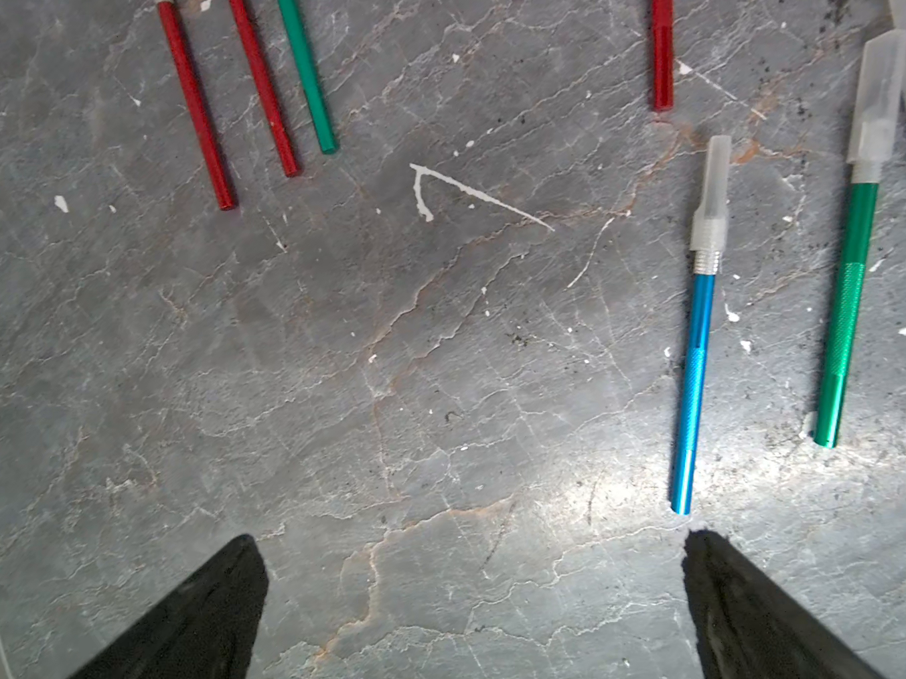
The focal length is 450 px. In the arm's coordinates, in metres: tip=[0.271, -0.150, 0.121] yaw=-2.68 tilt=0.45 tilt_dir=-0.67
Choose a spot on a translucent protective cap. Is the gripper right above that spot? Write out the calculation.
Translucent protective cap: at (710, 215)
Going straight down, the gripper lands at: (525, 415)
Offset right in the image ~ 0.072 m
Offset up in the image ~ 0.079 m
Image right, in the arm's axes = (cos(yaw), sin(yaw)) = (cos(-2.68), sin(-2.68)) = (-0.895, -0.445)
Image up, in the arm's axes = (-sin(yaw), cos(yaw)) = (0.445, -0.895)
Move = offset right * image right + offset up * image up = 0.072 * (-0.895, -0.445) + 0.079 * (0.445, -0.895) = (-0.029, -0.103) m
New position = tip + move = (0.271, -0.150) + (-0.029, -0.103) = (0.242, -0.253) m
Length of the move = sqrt((-0.029)**2 + (-0.103)**2) = 0.107 m
Lined up (within 0.02 m)? 0.107 >= 0.02, so no
